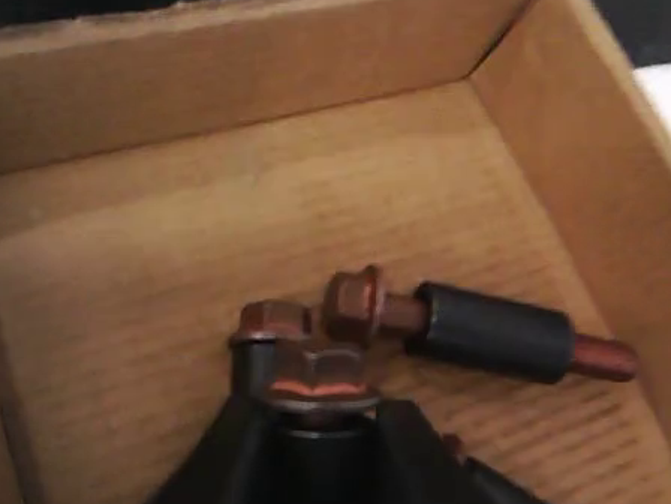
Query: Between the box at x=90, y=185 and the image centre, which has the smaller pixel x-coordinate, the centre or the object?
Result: The object
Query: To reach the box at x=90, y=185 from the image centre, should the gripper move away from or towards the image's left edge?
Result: Towards
